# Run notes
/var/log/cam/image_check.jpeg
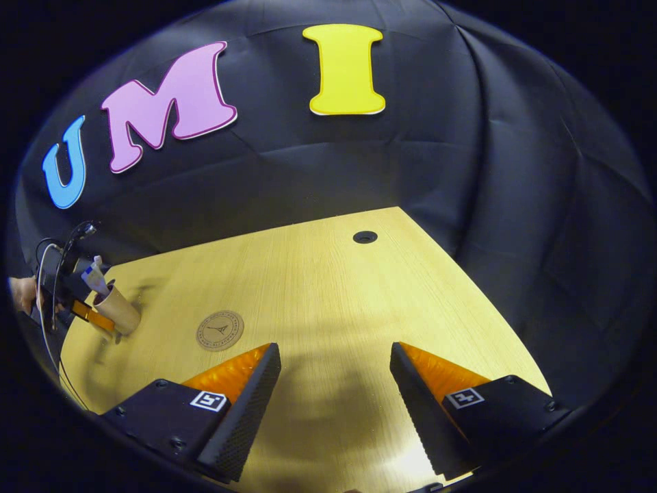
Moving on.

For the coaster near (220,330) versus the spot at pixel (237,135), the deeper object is the spot at pixel (237,135).
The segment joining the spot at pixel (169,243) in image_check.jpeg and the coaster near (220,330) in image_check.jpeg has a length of 423 mm.
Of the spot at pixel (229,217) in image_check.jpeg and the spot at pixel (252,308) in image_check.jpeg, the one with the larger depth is the spot at pixel (229,217) in image_check.jpeg.
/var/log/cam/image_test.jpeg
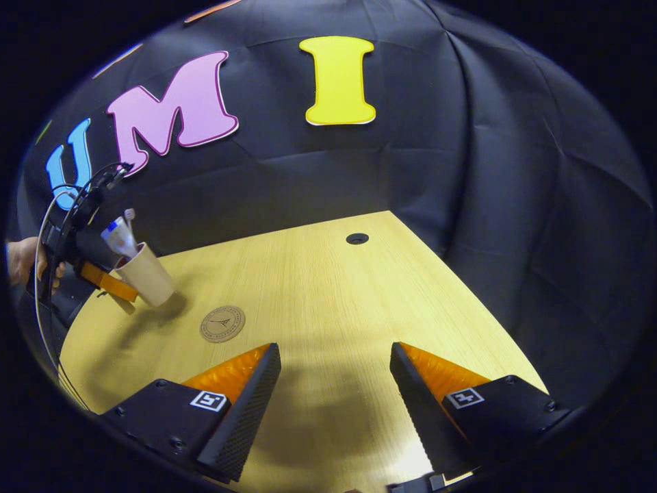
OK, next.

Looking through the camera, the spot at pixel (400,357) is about 115 mm away.
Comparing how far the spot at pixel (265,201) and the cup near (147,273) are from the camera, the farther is the spot at pixel (265,201).
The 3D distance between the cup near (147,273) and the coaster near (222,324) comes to 162 mm.
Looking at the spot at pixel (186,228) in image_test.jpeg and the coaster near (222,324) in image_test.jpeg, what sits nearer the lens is the coaster near (222,324) in image_test.jpeg.
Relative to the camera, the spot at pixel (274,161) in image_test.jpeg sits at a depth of 463 mm.
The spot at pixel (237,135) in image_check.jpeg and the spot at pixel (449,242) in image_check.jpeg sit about 615 mm from each other.
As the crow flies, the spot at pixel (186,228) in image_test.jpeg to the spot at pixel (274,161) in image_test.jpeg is 331 mm.
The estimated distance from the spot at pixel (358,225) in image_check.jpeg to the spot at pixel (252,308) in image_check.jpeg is 318 mm.
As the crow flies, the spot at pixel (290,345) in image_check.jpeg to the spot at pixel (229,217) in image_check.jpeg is 401 mm.
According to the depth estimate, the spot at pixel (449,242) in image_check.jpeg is 553 mm from the camera.
